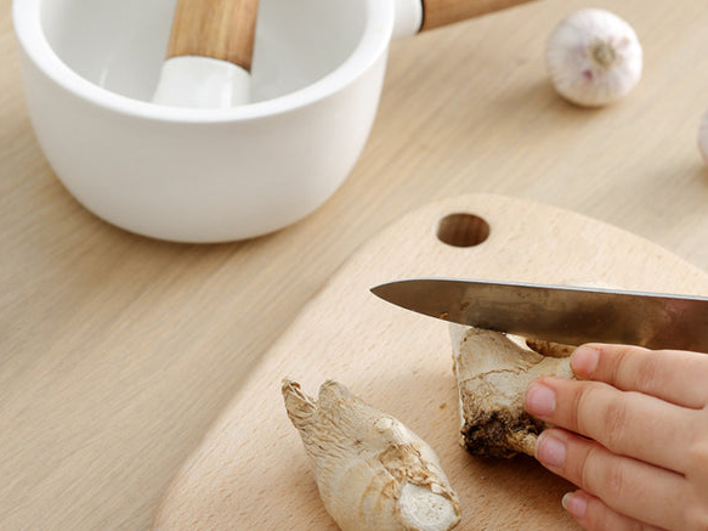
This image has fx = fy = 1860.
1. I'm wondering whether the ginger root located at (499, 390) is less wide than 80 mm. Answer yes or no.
yes
